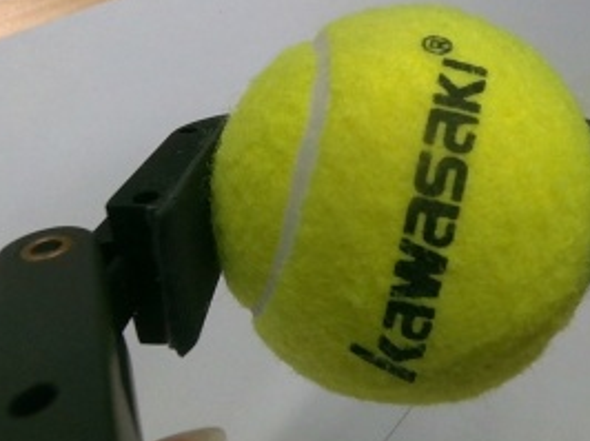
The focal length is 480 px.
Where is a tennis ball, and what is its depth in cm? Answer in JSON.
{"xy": [407, 198], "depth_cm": 6.8}
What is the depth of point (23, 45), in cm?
27.3
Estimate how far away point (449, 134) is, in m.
0.068
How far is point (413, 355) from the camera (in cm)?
7.4
